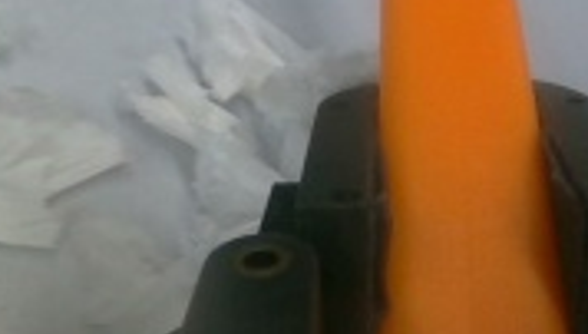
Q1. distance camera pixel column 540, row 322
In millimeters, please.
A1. 75 mm.

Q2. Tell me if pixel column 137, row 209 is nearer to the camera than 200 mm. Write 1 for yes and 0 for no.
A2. 1

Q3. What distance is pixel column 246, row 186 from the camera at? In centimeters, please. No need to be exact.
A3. 17 cm.

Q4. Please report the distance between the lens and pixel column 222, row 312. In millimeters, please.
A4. 65 mm.

